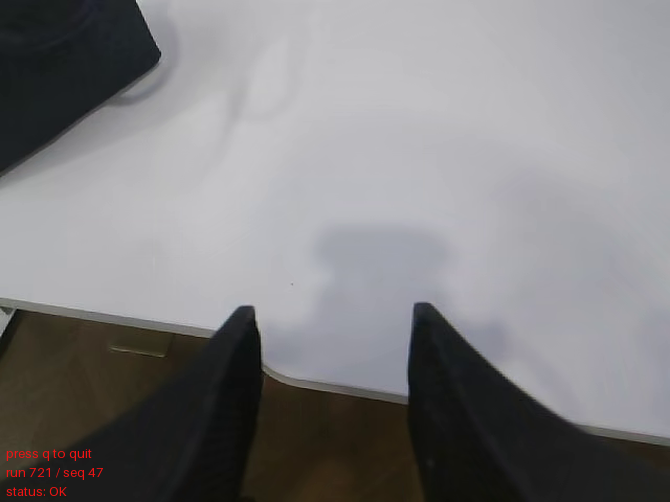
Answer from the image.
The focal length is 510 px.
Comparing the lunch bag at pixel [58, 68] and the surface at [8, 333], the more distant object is the surface at [8, 333].
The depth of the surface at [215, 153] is 44.1 cm.
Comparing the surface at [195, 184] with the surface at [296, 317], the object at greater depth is the surface at [195, 184].
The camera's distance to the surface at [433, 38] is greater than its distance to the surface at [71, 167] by 11.0 cm.
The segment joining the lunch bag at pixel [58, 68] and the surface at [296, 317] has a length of 25.1 cm.
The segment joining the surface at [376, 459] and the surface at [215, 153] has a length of 76.7 cm.
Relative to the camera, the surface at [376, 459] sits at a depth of 99.0 cm.
